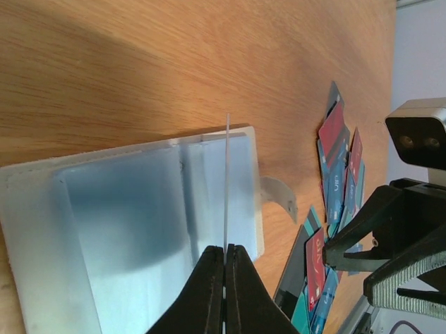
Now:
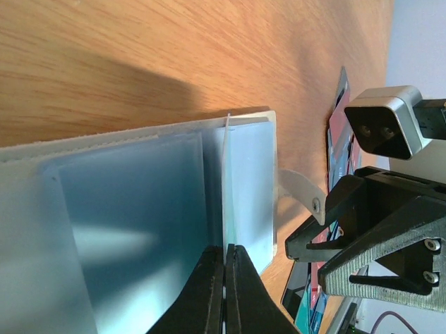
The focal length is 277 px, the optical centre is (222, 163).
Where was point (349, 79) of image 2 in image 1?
[342, 92]
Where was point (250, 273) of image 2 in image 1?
on the gripper
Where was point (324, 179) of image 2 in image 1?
[317, 186]
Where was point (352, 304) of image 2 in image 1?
[365, 313]
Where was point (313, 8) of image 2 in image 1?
[293, 34]
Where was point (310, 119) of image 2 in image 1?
[296, 132]
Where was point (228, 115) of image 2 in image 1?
[205, 133]
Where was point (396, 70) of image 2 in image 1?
[402, 78]
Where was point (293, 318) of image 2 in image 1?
[290, 318]
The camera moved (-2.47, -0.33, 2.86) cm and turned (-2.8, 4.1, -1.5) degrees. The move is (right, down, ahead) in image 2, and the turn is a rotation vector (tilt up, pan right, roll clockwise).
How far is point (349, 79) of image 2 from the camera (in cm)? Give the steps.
In image 1: (342, 92)
Lens distortion: small
Corrected for the turn = (342, 92) rotated by (2.8, -4.1, 1.5) degrees = (322, 82)
Shift in x = 322 − 349 = -27 px
Pixels from centre = 322 − 222 = 100 px
Depth = (focal length × move right − pixels from centre × move ahead) / shift = (277 × (-2.47) − 100 × 2.86) / (-27) = (-684.19 − 286) / (-27) = -970.19 / (-27) = 35.9 cm
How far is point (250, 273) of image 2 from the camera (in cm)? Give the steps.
In image 1: it moves with the camera, so can't triangulate
Depth by eye ≈ 7.2 cm
